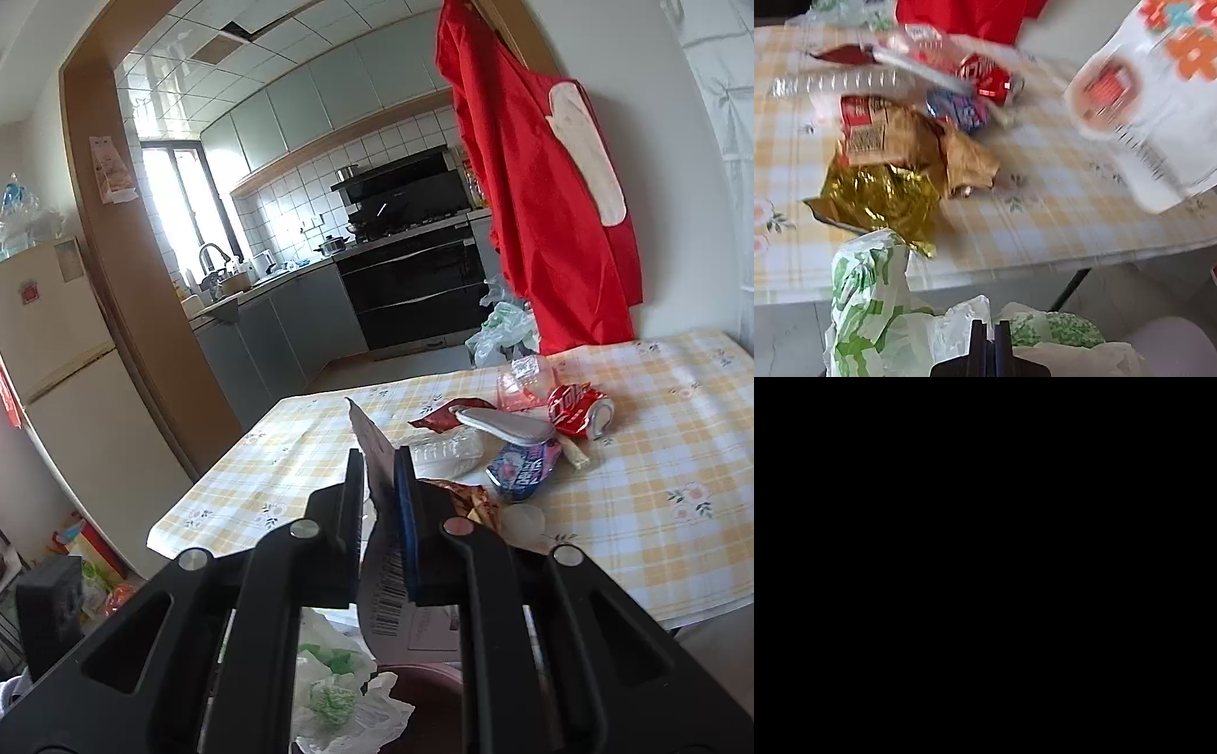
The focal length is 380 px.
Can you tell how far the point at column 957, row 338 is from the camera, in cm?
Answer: 12.6 centimetres
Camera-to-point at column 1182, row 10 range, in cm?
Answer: 17.3 centimetres
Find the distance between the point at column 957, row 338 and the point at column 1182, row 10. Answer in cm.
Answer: 20.2 centimetres
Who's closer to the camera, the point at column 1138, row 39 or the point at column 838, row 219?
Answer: The point at column 1138, row 39
